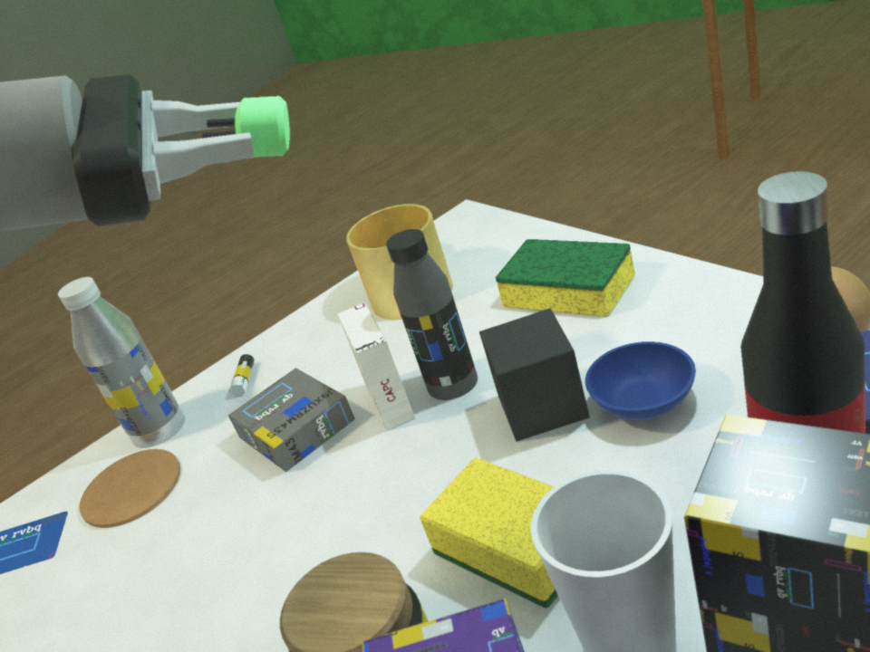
(1) I'd like to know how much farther the box at (x=376, y=366) is than the cup at (x=610, y=539) from where the camera is.
Solution: About 20.1 cm
(2) Give me the range from the camera to the bowl at (x=641, y=379).
Solution: About 68.0 cm
(3) Could you estimate how far pixel (x=680, y=564) is from the camera?
Solution: About 53.6 cm
(4) camera to pixel (x=669, y=614) distance pls
Solution: About 45.3 cm
(5) Is the bottle at (x=121, y=366) less than 60 cm out from the lens?
Solution: No
(6) What is the depth value of pixel (x=764, y=143)?
Solution: About 233.4 cm
(7) Pixel (x=851, y=347) or pixel (x=611, y=458): which one is farther away from the camera?
Solution: Pixel (x=611, y=458)
(8) What's the z-distance of pixel (x=597, y=502) from the camera?
Solution: About 47.5 cm
